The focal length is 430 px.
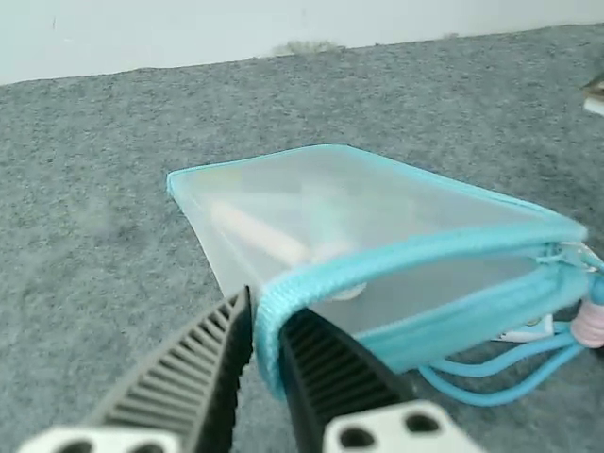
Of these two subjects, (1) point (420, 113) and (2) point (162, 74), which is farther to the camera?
(2) point (162, 74)

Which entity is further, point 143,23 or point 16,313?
point 143,23

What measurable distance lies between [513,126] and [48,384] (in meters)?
0.356

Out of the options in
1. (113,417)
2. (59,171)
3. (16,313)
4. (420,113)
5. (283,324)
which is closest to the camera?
(113,417)

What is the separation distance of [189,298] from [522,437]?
0.179m

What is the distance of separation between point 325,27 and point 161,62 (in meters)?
0.163

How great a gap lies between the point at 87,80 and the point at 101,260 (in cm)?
23.4

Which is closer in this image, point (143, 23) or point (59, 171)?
point (59, 171)

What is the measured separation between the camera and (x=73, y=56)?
0.404 m

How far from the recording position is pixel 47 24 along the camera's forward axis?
1.247 ft

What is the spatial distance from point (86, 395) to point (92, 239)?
0.347ft

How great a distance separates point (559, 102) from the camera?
1.166 ft

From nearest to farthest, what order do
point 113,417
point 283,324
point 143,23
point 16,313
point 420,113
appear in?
point 113,417
point 283,324
point 16,313
point 420,113
point 143,23

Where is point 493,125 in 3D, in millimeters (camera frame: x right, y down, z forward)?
(153, -80, 339)

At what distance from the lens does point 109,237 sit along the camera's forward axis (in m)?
0.278

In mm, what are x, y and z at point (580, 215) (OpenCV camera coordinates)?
(179, -7, 273)

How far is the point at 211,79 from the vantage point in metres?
0.406

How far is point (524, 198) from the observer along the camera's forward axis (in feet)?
0.938

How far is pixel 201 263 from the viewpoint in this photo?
261mm

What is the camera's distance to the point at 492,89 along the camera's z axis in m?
0.373

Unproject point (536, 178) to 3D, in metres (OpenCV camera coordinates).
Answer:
(0.164, -0.033, 0.298)

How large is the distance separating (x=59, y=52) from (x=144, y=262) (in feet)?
0.866

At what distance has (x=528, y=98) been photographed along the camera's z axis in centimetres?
36.1
